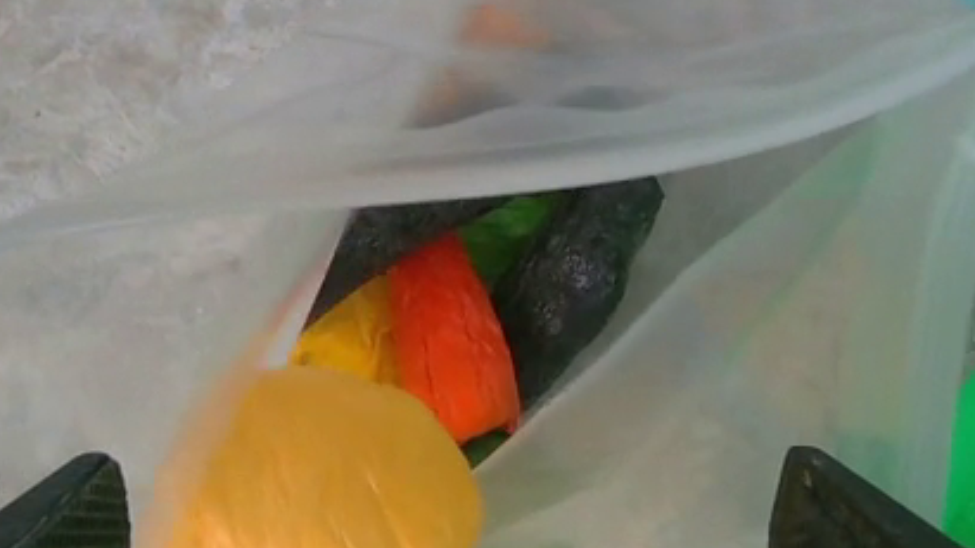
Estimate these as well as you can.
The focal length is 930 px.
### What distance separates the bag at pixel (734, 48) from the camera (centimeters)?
~35.6 cm

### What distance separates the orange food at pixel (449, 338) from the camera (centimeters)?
~27.7 cm

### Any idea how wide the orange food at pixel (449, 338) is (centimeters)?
~3.3 cm

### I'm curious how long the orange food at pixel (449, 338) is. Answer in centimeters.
~6.1 cm

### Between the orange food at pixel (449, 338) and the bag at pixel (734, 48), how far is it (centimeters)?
~16.6 cm

